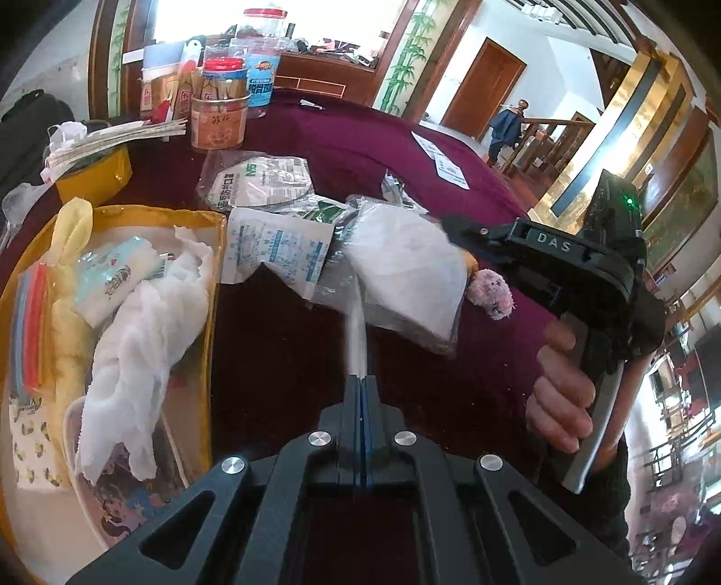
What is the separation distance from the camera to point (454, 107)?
3.473 m

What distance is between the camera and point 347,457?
0.075 meters

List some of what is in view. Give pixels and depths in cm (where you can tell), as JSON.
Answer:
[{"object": "wipes pack", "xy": [280, 248], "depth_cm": 20.4}, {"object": "yellow-rimmed box", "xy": [212, 288], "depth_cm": 15.1}, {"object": "yellow tub", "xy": [95, 171]}, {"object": "pink fluffy toy", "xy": [491, 295], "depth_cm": 26.5}, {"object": "maroon tablecloth", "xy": [289, 342], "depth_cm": 19.1}, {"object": "white cloth", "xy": [144, 342], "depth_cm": 9.4}]

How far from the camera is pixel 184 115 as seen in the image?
0.898 feet

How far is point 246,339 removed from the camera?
0.182 m

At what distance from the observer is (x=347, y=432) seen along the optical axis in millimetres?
85

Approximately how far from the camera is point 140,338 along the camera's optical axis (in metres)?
0.093

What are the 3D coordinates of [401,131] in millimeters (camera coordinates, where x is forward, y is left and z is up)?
(567, -111, 437)

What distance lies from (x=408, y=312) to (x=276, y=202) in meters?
0.176

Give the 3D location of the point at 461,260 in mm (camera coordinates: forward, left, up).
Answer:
(247, -100, 47)

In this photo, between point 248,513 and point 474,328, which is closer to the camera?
point 248,513

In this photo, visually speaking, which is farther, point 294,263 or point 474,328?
point 474,328

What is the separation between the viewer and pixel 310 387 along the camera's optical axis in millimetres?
179

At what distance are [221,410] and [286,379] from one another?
0.049 m

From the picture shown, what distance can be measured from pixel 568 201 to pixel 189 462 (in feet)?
7.995

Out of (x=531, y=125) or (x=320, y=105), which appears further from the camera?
(x=531, y=125)

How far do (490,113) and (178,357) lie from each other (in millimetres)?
5310

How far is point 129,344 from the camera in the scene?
89 millimetres
